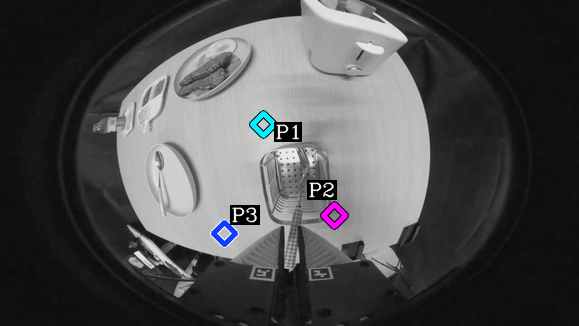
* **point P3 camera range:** 31 cm.
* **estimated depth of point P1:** 25 cm.
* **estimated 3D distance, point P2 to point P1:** 25 cm.
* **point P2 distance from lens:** 28 cm.
